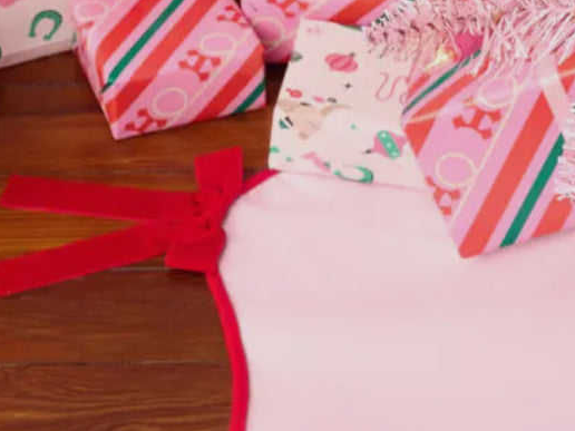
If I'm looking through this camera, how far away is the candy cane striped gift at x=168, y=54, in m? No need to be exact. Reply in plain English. Depth: 2.0 metres.
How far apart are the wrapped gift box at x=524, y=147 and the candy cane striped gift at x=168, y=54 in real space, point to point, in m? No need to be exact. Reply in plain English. I'd say 0.3 metres.
